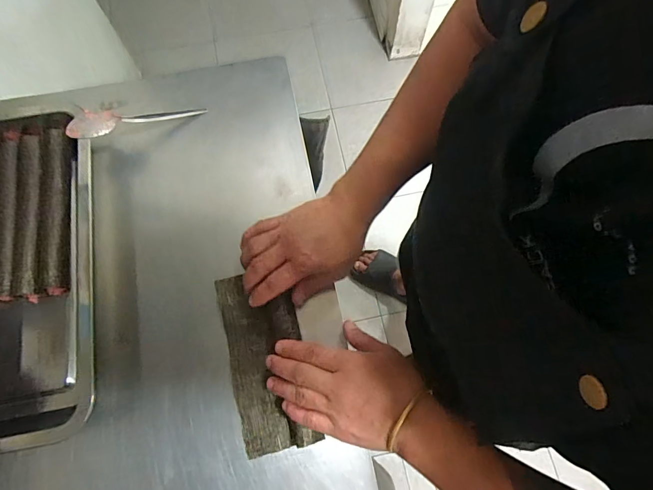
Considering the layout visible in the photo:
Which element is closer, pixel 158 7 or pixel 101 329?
pixel 101 329

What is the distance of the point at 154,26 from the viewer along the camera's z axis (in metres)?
1.72

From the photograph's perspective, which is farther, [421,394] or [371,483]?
[371,483]

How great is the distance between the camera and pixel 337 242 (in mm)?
424

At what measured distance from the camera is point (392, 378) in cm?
38.1

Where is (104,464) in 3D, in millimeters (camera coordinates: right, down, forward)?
(-233, 230, 414)

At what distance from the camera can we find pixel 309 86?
5.070 feet

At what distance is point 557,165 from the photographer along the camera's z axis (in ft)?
0.68

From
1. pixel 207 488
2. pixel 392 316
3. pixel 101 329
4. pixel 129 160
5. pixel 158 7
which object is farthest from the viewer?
pixel 158 7

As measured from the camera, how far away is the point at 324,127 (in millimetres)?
654

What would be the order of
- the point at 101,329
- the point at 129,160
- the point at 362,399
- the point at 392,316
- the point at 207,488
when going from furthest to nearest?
the point at 392,316 > the point at 129,160 > the point at 101,329 > the point at 207,488 > the point at 362,399

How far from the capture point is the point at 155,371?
0.47m

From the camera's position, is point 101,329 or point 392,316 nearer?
point 101,329

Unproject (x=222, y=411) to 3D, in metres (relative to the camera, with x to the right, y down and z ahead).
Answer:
(-0.118, 0.189, 0.448)

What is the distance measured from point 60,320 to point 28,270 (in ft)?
0.22

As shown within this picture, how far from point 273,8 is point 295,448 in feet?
6.33

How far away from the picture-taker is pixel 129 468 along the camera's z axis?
41.9 centimetres

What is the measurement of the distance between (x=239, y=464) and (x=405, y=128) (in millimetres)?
399

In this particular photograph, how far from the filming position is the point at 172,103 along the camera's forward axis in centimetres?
54.9

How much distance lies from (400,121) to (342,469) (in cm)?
37.9

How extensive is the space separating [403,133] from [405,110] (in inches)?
0.90

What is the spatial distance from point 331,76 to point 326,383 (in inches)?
56.55

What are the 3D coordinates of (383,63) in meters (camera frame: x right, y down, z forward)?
(0.227, -0.722, 1.566)
